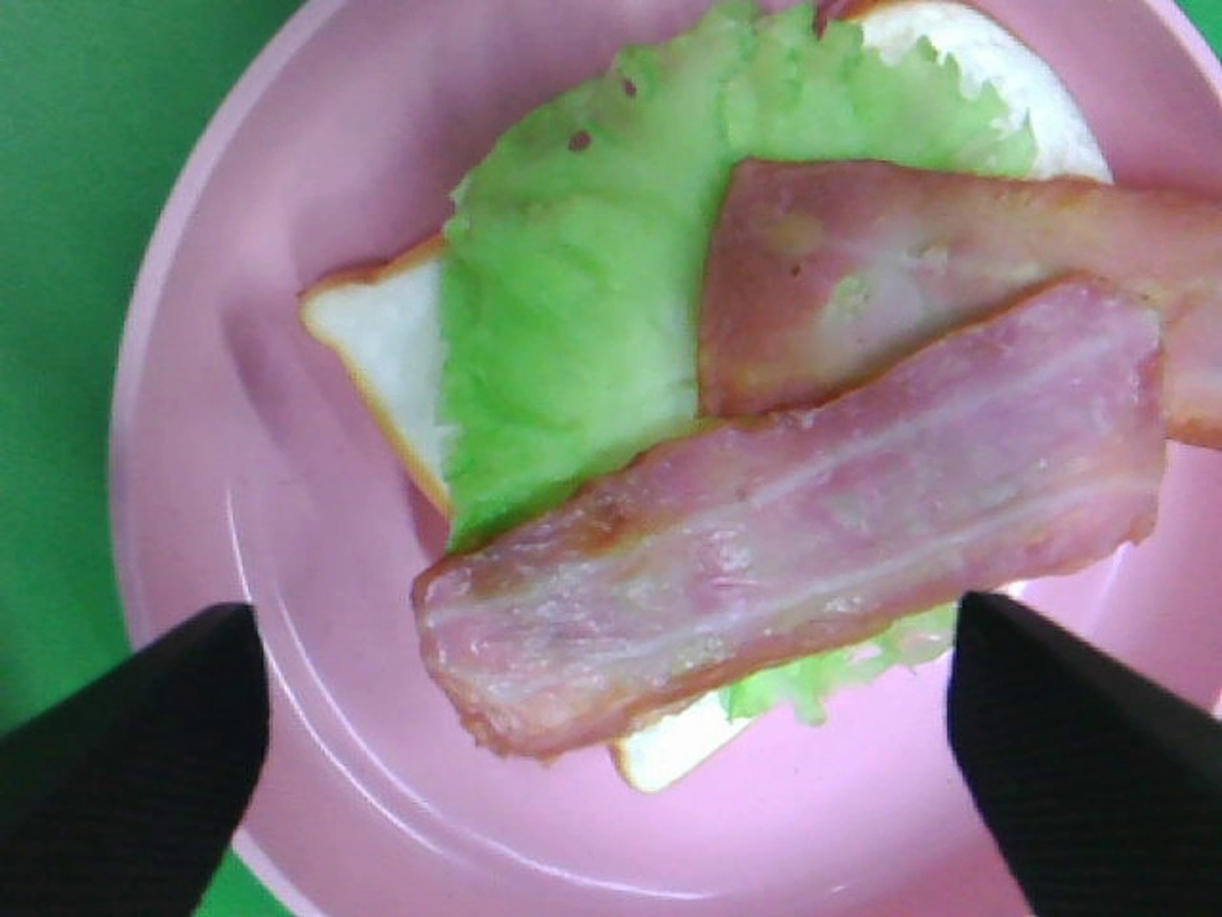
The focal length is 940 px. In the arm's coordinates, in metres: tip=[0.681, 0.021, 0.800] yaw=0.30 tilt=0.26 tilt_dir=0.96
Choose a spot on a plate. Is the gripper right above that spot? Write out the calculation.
Plate: pixel (260, 488)
Where the gripper would land: (559, 567)
Gap right in the picture ≈ -0.048 m
Gap up in the picture ≈ 0.010 m
Picture right, in the arm's axes = (cos(yaw), sin(yaw)) = (cos(0.30), sin(0.30)) = (0.955, 0.296)
Picture up, in the arm's axes = (-sin(yaw), cos(yaw)) = (-0.296, 0.955)
Move = gap right × picture right + gap up × picture up = -0.048 × (0.955, 0.296) + 0.010 × (-0.296, 0.955) = (-0.049, -0.005) m
New position = tip + move = (0.681, 0.021) + (-0.049, -0.005) = (0.632, 0.016) m
Length of the move = √((-0.049)² + (-0.005)²) = 0.049 m
Lined up (within 0.02 m)? 0.049 ≥ 0.02, so no
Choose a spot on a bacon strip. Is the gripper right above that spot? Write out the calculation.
Bacon strip: pixel (757, 543)
Where the gripper would land: (559, 567)
Gap right in the picture ≈ 0.033 m
Gap up in the picture ≈ 0.003 m
Picture right, in the arm's axes = (cos(yaw), sin(yaw)) = (cos(0.30), sin(0.30)) = (0.955, 0.296)
Picture up, in the arm's axes = (-sin(yaw), cos(yaw)) = (-0.296, 0.955)
Move = gap right × picture right + gap up × picture up = 0.033 × (0.955, 0.296) + 0.003 × (-0.296, 0.955) = (0.031, 0.013) m
New position = tip + move = (0.681, 0.021) + (0.031, 0.013) = (0.712, 0.034) m
Length of the move = √(0.031² + 0.013²) = 0.034 m
Lined up (within 0.02 m)? 0.034 ≥ 0.02, so no
